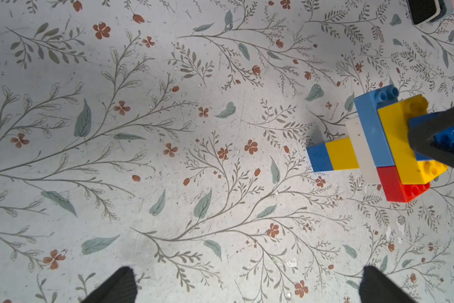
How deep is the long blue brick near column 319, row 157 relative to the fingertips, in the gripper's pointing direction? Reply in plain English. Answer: Measured along the approach axis, the fingertips are short of the long blue brick near column 319, row 157 by 18.8 cm.
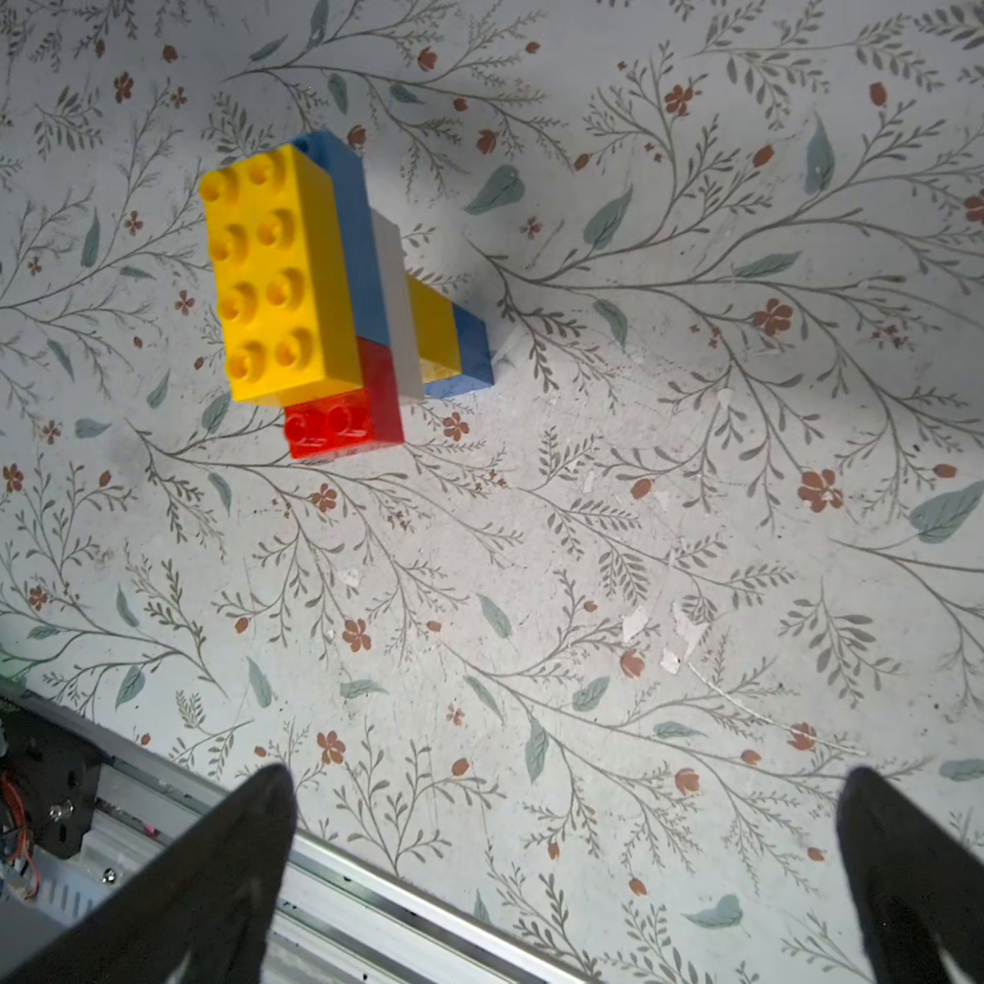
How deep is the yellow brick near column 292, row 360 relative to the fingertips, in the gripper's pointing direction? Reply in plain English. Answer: Measured along the approach axis, the fingertips are short of the yellow brick near column 292, row 360 by 9.1 cm.
